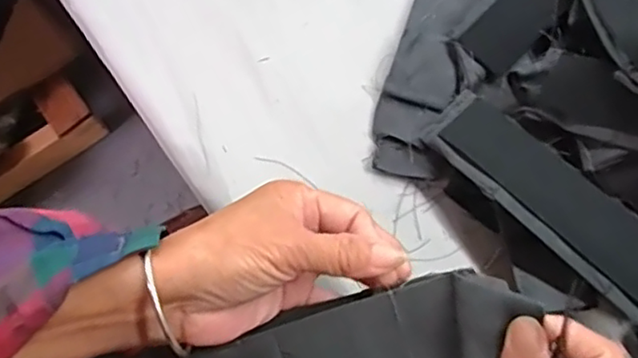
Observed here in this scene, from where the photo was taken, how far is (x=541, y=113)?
382 mm

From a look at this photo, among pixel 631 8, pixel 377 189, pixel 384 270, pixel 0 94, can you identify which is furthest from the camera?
pixel 0 94

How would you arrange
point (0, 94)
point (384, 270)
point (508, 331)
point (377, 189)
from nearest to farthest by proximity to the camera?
point (508, 331), point (384, 270), point (377, 189), point (0, 94)

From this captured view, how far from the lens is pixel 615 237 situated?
0.340m

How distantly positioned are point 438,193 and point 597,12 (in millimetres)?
149

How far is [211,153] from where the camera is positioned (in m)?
0.425

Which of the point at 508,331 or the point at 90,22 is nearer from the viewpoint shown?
the point at 508,331

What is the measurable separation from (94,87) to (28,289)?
0.946 m

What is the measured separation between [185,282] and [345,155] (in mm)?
168

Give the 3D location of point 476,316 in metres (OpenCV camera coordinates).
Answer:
(0.070, 0.061, 0.282)

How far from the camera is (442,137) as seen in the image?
0.387 meters

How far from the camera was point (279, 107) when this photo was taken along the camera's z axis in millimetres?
432

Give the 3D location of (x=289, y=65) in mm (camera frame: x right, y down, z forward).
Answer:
(-20, -79, 437)

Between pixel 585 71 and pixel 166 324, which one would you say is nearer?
pixel 166 324

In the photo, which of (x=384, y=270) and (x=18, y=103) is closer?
(x=384, y=270)

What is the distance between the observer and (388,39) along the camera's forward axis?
0.442 meters

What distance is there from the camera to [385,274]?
308 mm

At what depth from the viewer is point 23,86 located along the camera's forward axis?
1.067 m

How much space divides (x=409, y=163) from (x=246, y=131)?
11.1 centimetres

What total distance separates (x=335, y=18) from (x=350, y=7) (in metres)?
0.014

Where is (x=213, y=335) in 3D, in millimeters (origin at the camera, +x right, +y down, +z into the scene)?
(-50, 74, 306)

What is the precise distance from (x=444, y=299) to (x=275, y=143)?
0.174m

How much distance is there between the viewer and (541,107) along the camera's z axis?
1.251ft
